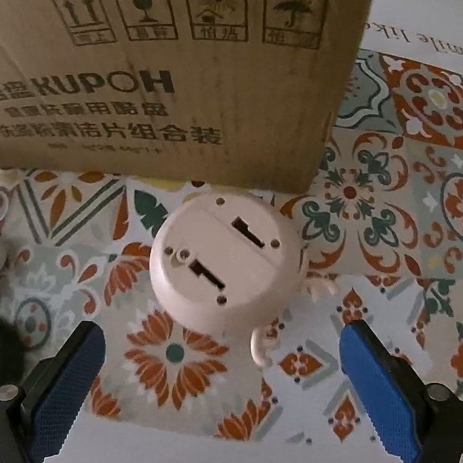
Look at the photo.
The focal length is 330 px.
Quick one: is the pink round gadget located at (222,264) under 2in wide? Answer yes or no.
no
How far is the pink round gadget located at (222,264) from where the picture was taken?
14.0cm
